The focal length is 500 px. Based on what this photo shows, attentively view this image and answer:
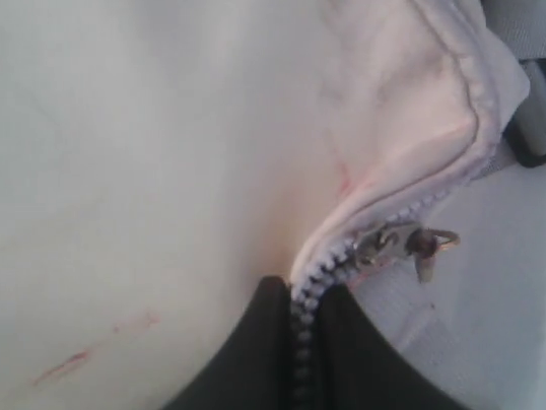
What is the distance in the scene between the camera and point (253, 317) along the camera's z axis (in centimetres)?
9.7

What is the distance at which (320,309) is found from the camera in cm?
10.1

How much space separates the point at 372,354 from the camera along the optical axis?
0.083 metres

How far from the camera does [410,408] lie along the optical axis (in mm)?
67

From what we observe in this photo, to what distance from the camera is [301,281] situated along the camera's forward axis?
0.361ft

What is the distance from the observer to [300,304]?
104mm

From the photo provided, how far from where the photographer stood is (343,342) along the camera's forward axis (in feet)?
0.287

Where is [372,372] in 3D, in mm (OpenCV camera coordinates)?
(15, 26, 77)

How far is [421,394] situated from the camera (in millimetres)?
72

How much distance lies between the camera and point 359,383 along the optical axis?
2.97 inches
